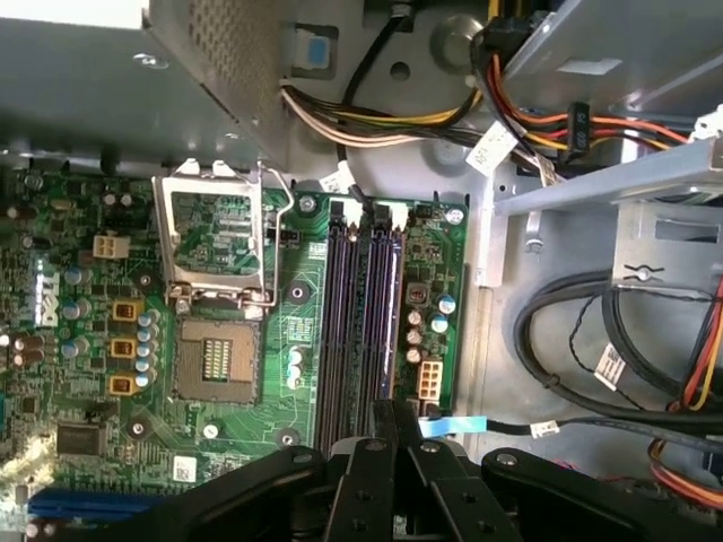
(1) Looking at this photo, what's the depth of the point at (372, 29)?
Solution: Roughly 22.2 centimetres from the viewpoint.
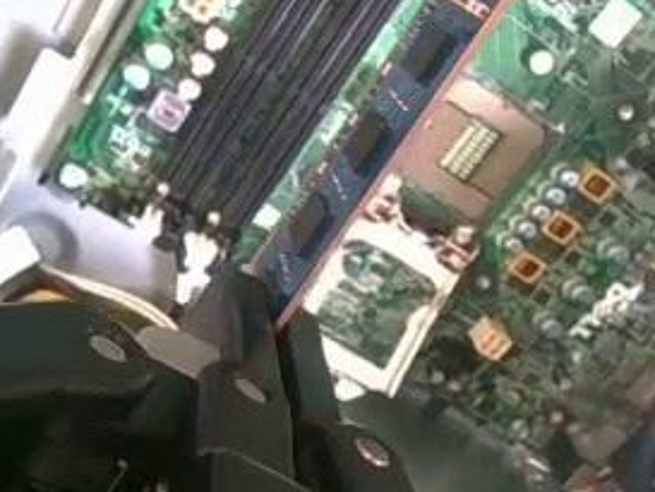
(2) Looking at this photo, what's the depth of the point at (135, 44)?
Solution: Roughly 31.1 centimetres from the viewpoint.
